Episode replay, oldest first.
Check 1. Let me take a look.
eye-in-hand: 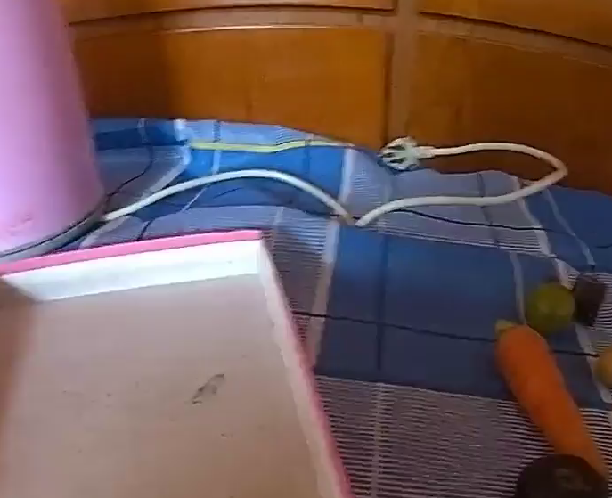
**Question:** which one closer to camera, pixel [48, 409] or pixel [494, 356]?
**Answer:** pixel [48, 409]

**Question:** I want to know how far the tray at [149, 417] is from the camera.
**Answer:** 24.1cm

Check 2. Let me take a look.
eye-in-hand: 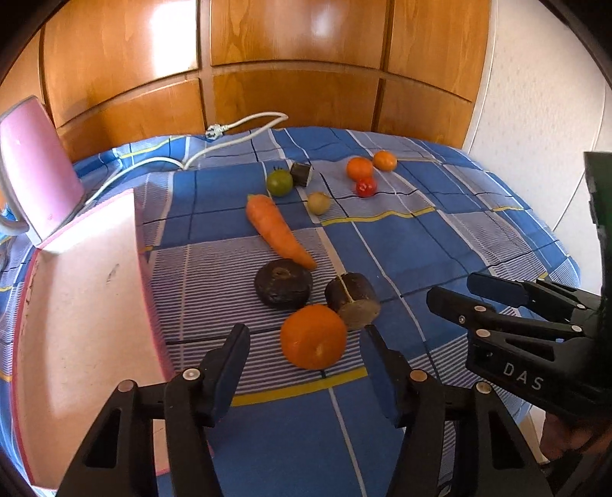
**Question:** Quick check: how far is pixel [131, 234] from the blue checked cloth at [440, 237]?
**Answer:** 35.6cm

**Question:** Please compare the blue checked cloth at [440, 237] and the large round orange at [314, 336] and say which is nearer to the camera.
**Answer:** the large round orange

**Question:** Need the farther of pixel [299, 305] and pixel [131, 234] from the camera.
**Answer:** pixel [131, 234]

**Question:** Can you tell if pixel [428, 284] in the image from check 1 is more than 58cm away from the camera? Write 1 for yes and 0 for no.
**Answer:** 0

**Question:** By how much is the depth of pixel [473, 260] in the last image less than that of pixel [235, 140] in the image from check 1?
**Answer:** 32.3cm

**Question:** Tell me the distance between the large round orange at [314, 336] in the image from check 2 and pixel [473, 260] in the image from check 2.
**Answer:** 20.9cm

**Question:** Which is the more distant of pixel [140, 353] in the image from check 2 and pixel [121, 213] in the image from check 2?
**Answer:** pixel [121, 213] in the image from check 2

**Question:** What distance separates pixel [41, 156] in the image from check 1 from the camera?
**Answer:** 36.4cm

